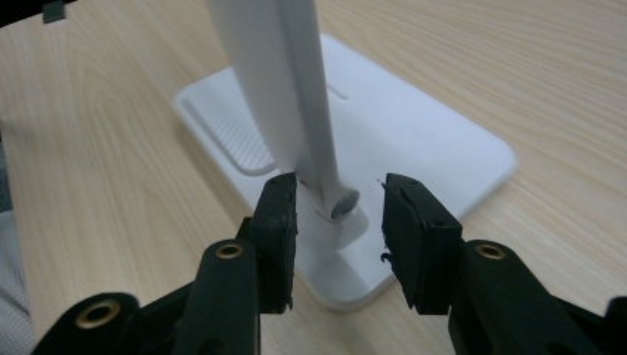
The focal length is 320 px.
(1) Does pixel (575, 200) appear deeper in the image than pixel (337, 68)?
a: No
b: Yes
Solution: a
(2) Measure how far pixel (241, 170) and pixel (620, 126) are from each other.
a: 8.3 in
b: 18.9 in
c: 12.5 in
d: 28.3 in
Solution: a
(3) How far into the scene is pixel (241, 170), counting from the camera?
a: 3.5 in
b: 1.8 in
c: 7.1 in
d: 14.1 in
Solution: c
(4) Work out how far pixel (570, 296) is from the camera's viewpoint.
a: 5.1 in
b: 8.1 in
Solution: a
